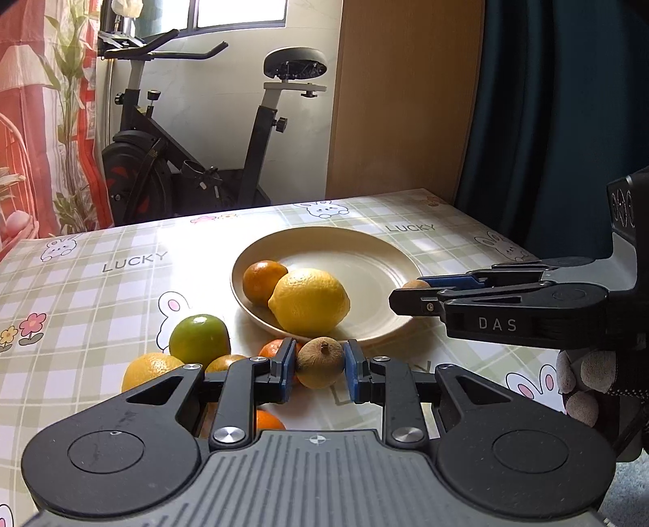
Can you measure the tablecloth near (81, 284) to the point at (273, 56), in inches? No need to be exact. Approximately 30 in.
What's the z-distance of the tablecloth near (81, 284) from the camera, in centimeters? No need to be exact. Approximately 29 cm.
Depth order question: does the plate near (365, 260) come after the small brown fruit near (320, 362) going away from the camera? Yes.
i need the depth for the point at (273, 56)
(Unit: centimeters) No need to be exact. Approximately 69 cm.
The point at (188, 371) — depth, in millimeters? Approximately 88 mm.
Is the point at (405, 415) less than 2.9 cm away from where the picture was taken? No.
